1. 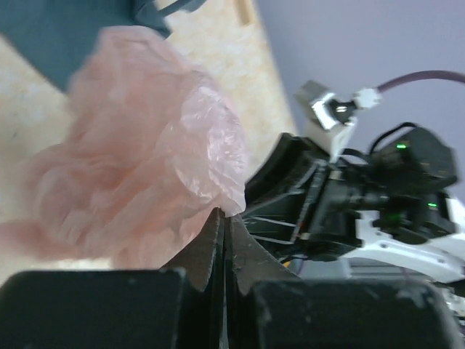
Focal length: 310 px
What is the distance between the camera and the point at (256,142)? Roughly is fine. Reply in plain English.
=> It's roughly 609 millimetres from the lens.
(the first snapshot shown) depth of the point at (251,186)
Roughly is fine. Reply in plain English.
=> 332 millimetres or so.
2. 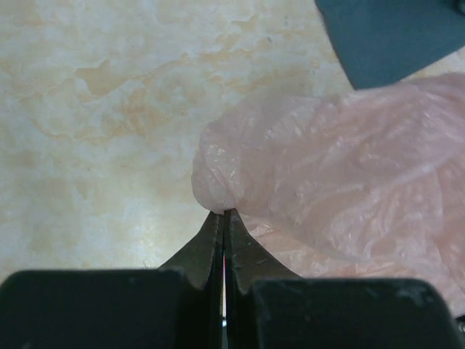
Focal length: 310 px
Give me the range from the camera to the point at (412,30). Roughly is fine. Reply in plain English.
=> Roughly 353 millimetres from the viewpoint.
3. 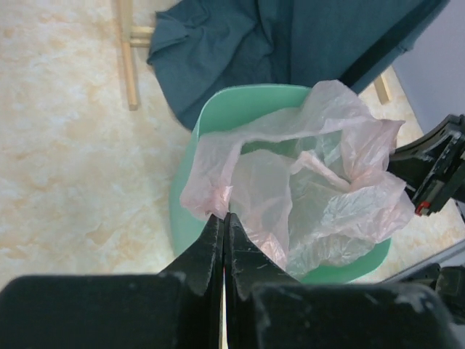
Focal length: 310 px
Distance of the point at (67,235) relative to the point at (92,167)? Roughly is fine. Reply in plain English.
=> That's roughly 112 millimetres.
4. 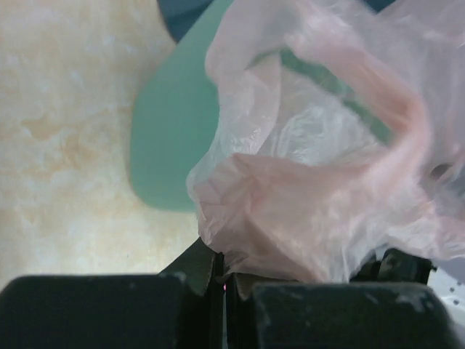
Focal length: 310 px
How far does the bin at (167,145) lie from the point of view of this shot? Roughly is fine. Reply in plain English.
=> Roughly 334 millimetres from the viewpoint.
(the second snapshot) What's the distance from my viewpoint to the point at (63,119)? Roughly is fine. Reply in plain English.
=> I'd estimate 274 millimetres.
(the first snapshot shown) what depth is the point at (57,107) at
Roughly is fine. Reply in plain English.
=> The depth is 318 millimetres.
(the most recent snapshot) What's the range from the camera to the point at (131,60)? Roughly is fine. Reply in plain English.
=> Somewhere near 434 millimetres.
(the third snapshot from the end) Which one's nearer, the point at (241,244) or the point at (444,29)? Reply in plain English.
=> That's the point at (241,244).
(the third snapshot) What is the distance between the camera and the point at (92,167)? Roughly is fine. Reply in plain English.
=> It's about 500 millimetres away.
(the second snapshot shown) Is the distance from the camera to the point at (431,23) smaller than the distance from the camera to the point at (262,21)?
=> Nope.
